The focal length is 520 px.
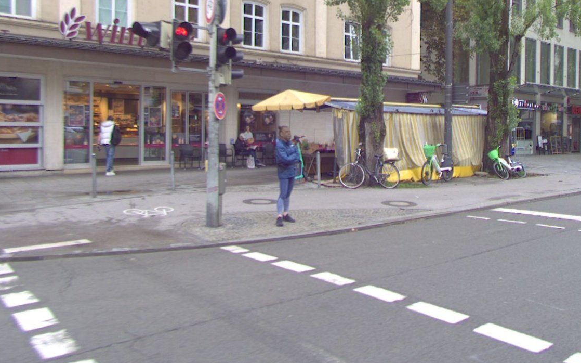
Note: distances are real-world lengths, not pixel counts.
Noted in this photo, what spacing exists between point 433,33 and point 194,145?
1583cm

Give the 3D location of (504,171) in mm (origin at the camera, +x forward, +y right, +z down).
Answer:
(17279, 7382, -303)

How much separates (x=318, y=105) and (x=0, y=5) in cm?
1000

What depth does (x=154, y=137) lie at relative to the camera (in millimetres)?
17634

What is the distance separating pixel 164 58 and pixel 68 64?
9.02 ft

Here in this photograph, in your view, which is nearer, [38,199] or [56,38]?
[38,199]

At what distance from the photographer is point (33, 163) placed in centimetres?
1566

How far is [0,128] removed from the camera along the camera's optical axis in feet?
49.2

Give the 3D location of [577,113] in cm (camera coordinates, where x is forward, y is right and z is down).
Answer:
(3521, 2057, -467)

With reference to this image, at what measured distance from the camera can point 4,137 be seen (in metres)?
15.1

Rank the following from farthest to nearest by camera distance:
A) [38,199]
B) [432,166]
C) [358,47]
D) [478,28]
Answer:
1. [478,28]
2. [432,166]
3. [358,47]
4. [38,199]

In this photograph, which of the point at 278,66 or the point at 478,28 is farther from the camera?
the point at 278,66

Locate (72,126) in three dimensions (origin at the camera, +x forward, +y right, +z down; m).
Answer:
(16.92, -6.88, -1.72)

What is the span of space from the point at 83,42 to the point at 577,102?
32.9 m

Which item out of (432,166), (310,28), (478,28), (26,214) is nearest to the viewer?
(26,214)

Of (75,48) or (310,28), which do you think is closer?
(75,48)

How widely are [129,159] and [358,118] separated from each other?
31.4ft

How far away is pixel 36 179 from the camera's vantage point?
1467cm

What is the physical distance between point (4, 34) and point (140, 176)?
16.3ft

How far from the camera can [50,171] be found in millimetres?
15713

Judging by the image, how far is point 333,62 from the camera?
21.6 metres

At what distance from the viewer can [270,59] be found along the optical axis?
65.0 feet

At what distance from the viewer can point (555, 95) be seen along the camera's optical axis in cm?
3317
